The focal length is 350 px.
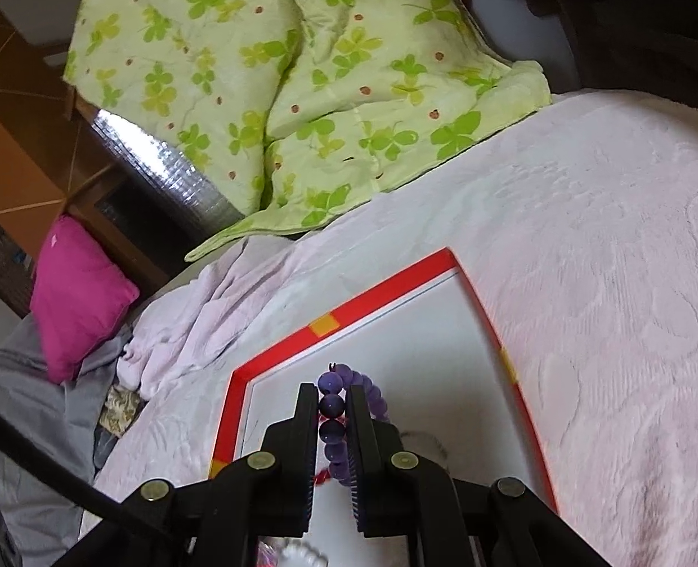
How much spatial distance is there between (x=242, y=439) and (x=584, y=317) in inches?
12.76

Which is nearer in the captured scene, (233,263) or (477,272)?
(477,272)

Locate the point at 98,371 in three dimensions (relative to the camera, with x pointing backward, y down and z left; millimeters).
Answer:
(-649, 205, 597)

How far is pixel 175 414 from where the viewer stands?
459 mm

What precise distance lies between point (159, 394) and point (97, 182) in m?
0.68

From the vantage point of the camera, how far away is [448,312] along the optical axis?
268 mm

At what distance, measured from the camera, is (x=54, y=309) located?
65.3 cm

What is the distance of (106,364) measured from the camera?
0.67 metres

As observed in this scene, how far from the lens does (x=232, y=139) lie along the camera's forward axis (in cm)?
71.8

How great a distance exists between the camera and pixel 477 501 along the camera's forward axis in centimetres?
6.5

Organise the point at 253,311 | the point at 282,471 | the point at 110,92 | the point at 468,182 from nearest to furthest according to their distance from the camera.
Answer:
the point at 282,471 < the point at 468,182 < the point at 253,311 < the point at 110,92

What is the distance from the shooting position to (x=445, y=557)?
1.77 inches

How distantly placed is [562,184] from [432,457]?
28.5cm

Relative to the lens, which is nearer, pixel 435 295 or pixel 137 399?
pixel 435 295

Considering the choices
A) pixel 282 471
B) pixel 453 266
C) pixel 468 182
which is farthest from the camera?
pixel 468 182

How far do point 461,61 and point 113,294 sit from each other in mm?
933

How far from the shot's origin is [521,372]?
0.20 m

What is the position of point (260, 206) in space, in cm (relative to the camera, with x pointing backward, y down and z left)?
(-86.7, -20.1, 22.9)

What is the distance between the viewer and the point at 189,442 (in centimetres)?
36.9

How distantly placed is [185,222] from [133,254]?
210 millimetres

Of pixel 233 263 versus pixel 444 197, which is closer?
pixel 444 197

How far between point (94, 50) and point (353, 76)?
0.74 m

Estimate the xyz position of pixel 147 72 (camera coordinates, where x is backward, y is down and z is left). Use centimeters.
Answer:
(-65.3, -55.2, 50.1)
